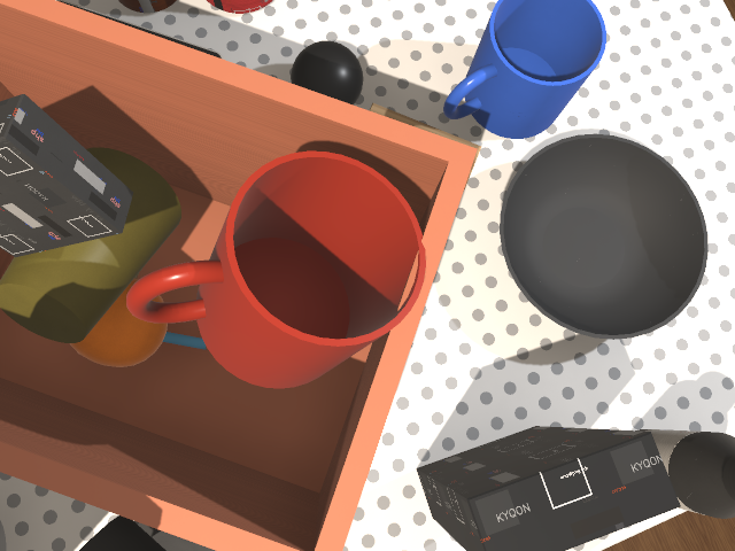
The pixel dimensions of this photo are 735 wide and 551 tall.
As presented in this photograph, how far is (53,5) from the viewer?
0.307m

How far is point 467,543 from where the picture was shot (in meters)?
0.347

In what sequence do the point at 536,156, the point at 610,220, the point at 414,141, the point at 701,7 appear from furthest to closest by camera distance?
the point at 701,7 → the point at 610,220 → the point at 536,156 → the point at 414,141

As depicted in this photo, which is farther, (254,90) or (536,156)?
(536,156)

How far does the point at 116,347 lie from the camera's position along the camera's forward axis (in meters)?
0.424

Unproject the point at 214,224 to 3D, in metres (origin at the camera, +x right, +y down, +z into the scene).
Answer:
(-0.119, -0.040, 0.513)

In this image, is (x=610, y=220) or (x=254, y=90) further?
(x=610, y=220)

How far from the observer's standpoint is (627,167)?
1.694 ft

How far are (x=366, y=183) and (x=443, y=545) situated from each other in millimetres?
299

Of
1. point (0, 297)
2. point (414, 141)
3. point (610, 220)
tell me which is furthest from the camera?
point (610, 220)

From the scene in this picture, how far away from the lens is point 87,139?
1.556ft

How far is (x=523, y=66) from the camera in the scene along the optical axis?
556 millimetres

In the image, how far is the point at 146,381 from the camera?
0.485 m

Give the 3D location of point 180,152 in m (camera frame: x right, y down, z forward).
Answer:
(-0.121, -0.080, 0.427)

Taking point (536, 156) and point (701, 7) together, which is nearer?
point (536, 156)

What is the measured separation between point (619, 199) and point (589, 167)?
1.46 inches

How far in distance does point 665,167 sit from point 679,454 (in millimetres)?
216

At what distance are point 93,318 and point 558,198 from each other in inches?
14.05

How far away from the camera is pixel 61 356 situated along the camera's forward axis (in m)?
0.485

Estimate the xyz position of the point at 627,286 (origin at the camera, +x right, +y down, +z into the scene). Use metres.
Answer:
(0.204, 0.009, 0.518)

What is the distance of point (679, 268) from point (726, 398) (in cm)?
11.0

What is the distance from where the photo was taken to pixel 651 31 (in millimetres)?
574

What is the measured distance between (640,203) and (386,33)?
252mm
